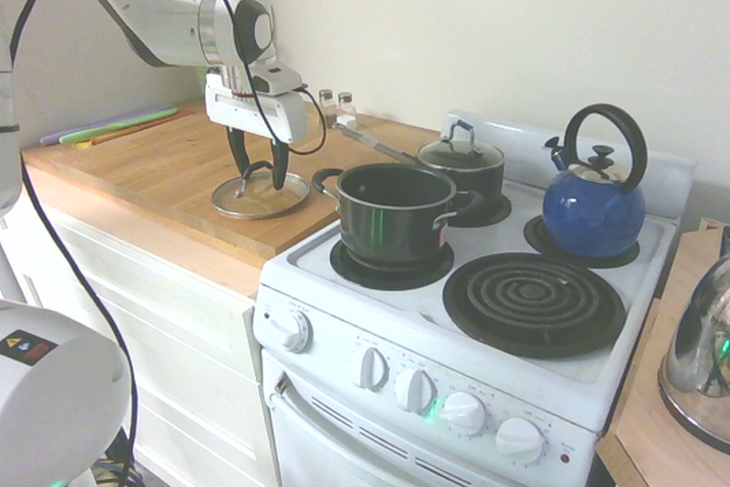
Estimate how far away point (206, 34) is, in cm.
70.3
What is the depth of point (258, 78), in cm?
80.9
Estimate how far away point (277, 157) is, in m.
0.890
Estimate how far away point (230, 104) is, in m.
0.890
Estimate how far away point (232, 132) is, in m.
0.927
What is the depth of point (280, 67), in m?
0.847
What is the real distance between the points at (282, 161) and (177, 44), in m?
0.250
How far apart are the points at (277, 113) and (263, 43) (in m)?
0.116
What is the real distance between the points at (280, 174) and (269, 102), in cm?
13.5
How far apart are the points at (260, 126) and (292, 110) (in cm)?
7.4
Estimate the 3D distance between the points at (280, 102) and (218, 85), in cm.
14.4
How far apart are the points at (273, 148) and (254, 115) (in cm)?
6.0
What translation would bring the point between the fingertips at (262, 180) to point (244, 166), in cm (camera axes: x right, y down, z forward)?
-3.4, -2.5, 0.8
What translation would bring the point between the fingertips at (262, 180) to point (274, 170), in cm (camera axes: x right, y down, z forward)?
3.4, -1.3, -4.5
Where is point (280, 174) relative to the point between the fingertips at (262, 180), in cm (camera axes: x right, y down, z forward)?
4.2, -0.6, -4.2
